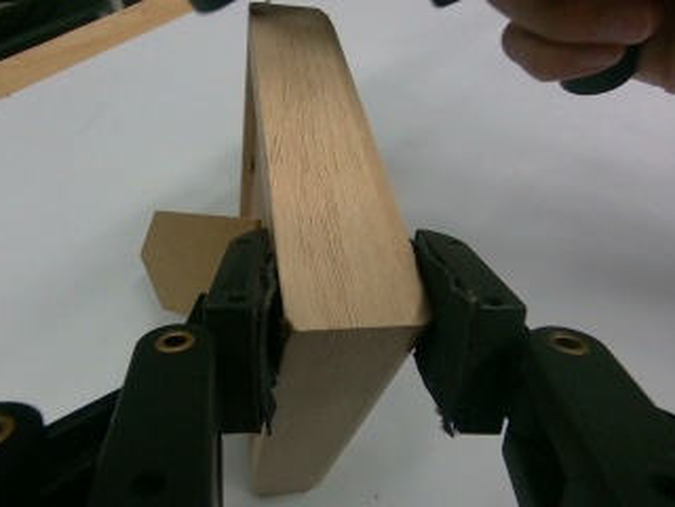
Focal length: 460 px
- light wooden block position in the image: (330,191)
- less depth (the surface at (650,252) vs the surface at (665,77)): The surface at (665,77)
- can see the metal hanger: No
